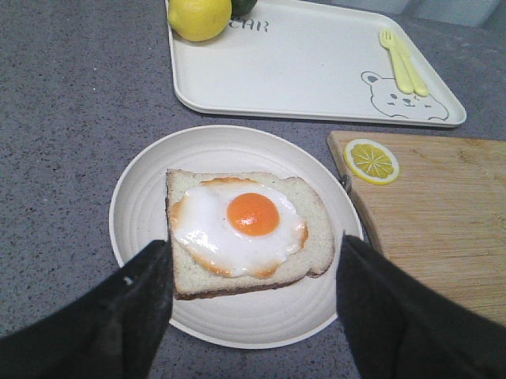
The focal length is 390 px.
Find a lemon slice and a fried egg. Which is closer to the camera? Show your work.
Lemon slice: pixel (369, 159), depth ≈ 39.3 cm
Fried egg: pixel (239, 228), depth ≈ 29.4 cm
Depths: 29.4 < 39.3
Closer to the camera: fried egg
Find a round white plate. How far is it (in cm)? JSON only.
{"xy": [273, 317], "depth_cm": 27.8}
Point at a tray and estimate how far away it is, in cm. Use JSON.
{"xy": [303, 59], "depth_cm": 52.1}
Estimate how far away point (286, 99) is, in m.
0.453
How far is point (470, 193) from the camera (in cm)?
40.3
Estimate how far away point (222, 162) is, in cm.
36.0
